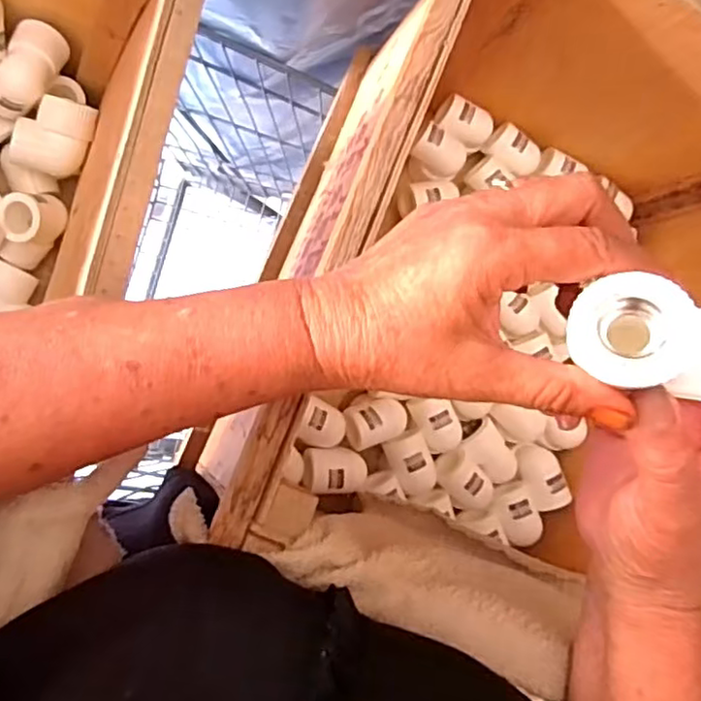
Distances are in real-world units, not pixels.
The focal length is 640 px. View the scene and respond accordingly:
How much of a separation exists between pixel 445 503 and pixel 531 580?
0.138 metres

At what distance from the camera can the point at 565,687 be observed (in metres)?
0.353

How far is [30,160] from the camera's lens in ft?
1.384

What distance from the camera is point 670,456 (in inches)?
10.34

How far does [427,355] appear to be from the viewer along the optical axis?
0.799 feet

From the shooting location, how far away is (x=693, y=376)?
0.257m

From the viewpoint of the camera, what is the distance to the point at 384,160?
1.096 feet

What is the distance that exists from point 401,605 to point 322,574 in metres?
0.044

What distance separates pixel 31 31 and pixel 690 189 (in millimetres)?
550

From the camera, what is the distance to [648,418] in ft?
0.861

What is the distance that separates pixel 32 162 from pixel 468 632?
402mm

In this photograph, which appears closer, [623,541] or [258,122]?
[623,541]

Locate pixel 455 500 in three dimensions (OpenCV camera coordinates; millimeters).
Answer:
(83, 123, 558)

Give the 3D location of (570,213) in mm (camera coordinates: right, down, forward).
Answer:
(83, -54, 252)

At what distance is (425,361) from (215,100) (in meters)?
0.534

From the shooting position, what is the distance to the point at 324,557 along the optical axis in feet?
1.004

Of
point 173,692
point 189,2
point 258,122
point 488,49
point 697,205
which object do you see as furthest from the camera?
point 258,122

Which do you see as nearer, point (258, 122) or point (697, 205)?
point (697, 205)

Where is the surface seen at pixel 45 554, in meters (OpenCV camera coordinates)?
(-0.131, 0.086, 0.265)

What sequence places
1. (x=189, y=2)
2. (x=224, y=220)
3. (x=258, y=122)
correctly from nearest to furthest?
(x=189, y=2)
(x=258, y=122)
(x=224, y=220)

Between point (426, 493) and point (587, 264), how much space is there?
34.4cm

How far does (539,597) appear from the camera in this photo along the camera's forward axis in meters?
0.415

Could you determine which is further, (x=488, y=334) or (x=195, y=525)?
(x=195, y=525)
